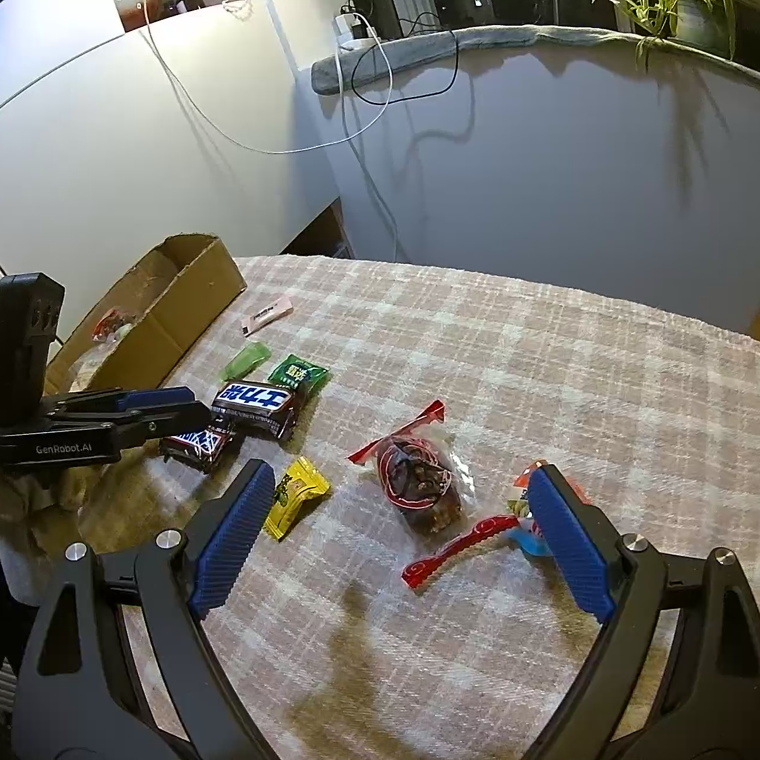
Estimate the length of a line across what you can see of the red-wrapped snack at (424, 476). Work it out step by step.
True size ≈ 4.9 cm
Opposite edges: (395, 430), (452, 521)
Apparent size = √((452 − 395)² + (521 − 430)²) = 107 px
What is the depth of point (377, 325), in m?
0.256
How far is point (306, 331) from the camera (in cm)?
27.2
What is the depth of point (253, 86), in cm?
45.5
